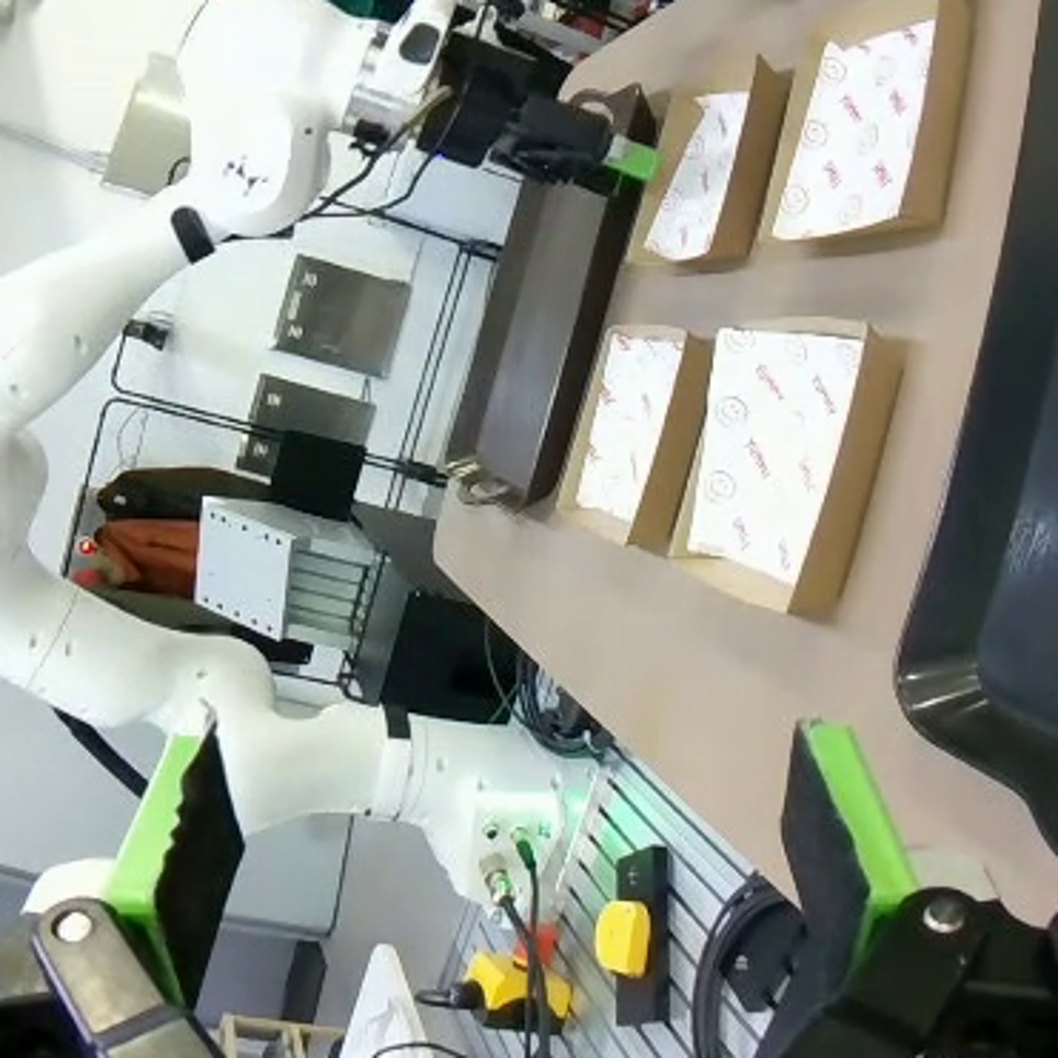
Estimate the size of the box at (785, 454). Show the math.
True size: about 14.9 cm
Opposite edges: (752, 599), (816, 321)
Size in the image = sqrt((816 - 752)^2 + (599 - 321)^2) = 285 px
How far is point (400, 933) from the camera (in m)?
3.516
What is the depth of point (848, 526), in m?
0.477
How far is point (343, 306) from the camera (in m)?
4.305
